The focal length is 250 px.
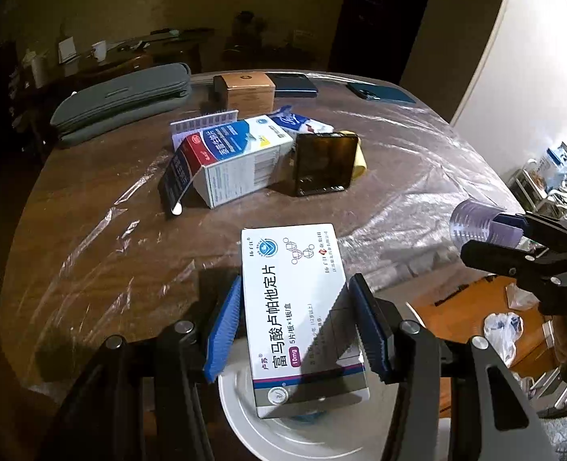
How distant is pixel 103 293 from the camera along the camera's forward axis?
0.130 metres

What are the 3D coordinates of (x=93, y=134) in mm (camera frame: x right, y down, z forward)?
(-224, -109, 208)

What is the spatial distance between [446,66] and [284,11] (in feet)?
4.131

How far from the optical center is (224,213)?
0.181 meters

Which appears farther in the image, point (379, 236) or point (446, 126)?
point (446, 126)

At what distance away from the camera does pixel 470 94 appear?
0.456 m

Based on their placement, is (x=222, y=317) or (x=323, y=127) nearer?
(x=222, y=317)

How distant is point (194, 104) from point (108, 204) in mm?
177

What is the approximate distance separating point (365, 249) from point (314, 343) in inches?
3.89

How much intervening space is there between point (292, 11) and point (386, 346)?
187.0 cm

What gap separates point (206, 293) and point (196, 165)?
8.1 cm

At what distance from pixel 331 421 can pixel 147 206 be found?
0.643ft

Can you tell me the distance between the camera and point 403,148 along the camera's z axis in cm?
27.4

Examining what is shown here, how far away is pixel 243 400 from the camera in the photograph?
108mm

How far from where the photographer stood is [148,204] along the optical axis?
0.177m

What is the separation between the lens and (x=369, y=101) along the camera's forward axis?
1.153 ft

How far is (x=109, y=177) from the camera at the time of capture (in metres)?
0.188

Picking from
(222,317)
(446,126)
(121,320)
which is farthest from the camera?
(446,126)

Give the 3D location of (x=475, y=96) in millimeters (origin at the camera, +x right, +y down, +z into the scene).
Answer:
(529, -368, 449)

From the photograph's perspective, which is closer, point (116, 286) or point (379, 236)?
point (116, 286)

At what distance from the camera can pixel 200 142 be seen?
0.161m

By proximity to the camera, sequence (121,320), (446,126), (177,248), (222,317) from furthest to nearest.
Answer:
1. (446,126)
2. (177,248)
3. (121,320)
4. (222,317)

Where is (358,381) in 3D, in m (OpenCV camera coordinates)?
(0.031, 0.066, 0.089)
